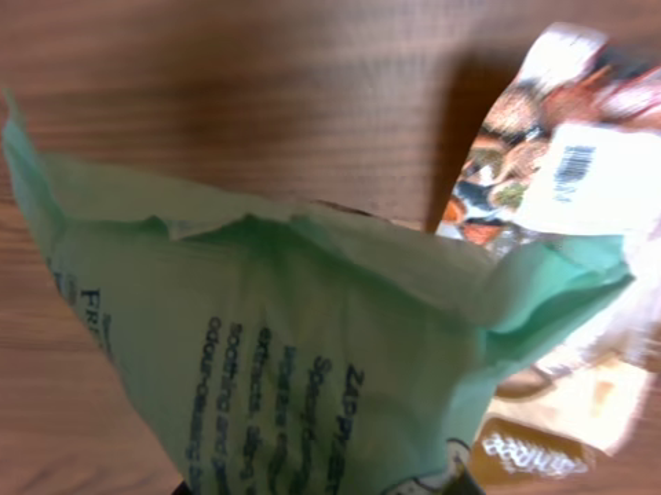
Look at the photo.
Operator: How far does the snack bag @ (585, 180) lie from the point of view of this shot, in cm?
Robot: 15.4 centimeters
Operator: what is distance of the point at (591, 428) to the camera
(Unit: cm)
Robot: 21.7 centimeters
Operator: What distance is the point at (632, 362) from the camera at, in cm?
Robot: 20.8 centimeters
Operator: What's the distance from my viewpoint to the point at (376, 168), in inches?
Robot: 7.5 inches
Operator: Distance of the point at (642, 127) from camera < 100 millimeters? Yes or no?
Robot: No
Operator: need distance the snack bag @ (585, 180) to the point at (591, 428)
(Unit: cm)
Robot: 13.2 centimeters
